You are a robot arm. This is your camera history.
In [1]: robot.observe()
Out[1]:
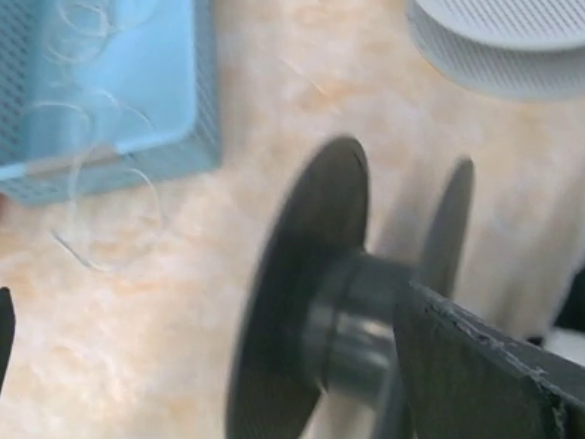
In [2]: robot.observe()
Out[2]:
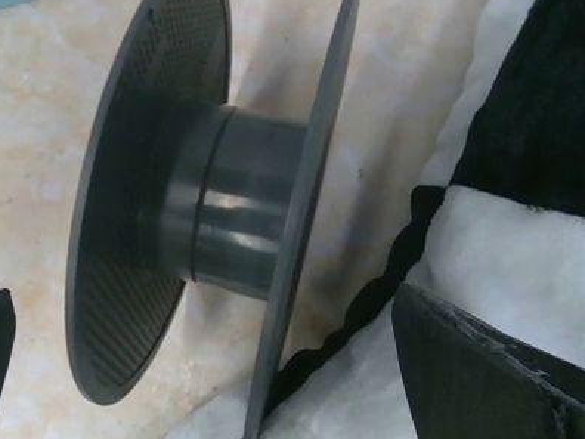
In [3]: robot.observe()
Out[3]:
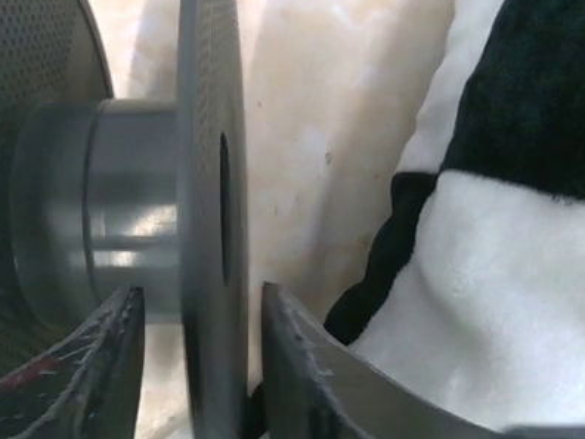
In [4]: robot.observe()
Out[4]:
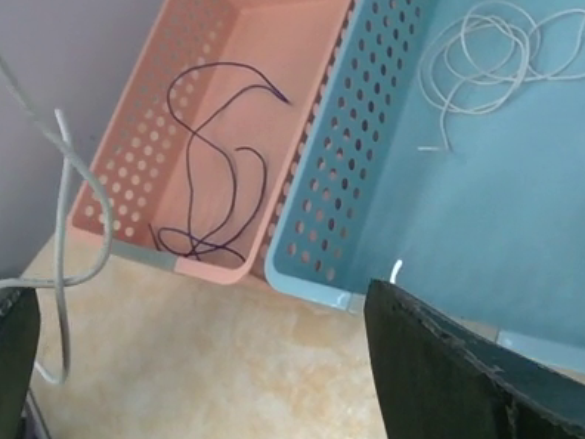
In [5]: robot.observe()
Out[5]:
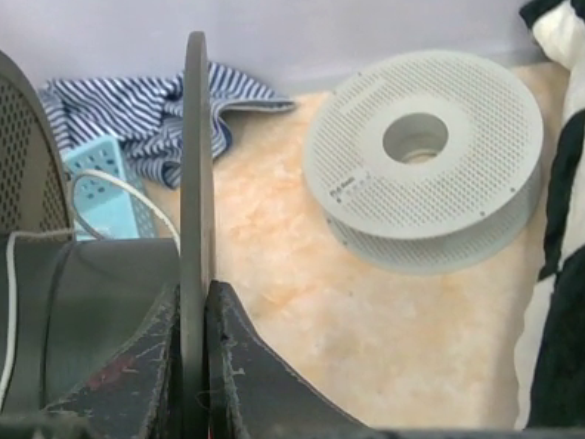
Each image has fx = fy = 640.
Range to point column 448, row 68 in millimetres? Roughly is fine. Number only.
592
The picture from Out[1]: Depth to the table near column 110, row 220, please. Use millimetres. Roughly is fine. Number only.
540
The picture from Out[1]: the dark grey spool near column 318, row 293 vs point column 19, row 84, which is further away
point column 19, row 84
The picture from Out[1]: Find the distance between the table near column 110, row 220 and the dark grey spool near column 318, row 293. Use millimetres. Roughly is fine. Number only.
273
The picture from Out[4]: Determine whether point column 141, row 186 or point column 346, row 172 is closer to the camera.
point column 346, row 172
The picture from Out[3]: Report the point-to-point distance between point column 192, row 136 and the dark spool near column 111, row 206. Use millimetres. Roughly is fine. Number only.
50
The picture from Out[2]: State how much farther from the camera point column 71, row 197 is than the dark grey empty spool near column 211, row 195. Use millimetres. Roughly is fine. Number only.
153
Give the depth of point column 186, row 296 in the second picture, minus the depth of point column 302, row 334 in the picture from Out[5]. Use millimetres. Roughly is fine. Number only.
-190
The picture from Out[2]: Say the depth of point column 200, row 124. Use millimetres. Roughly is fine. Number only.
244
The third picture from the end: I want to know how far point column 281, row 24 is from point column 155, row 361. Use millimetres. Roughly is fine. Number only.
185
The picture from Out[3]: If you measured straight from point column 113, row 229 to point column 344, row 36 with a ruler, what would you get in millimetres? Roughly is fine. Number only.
193
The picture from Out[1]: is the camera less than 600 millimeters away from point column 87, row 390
Yes.
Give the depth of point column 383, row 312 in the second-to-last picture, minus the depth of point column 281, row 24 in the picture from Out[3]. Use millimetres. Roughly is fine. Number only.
-190
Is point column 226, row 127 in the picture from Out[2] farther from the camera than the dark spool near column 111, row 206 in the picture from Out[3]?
Yes.
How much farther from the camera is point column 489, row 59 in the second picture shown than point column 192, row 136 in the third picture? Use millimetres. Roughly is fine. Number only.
172
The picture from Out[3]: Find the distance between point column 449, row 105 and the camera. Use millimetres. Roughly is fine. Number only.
254
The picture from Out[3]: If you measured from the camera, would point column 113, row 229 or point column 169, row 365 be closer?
point column 113, row 229
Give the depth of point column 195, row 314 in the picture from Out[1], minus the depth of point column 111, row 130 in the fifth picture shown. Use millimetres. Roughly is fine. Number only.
-253
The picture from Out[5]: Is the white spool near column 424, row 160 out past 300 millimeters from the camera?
Yes.
